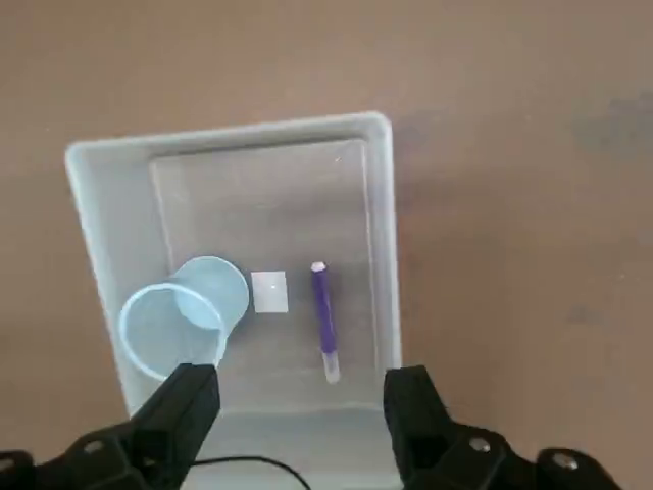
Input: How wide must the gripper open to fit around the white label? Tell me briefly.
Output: Somewhere near 3.5 centimetres.
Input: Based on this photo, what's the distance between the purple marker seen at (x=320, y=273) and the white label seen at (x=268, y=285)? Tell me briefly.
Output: The distance is about 5.8 centimetres.
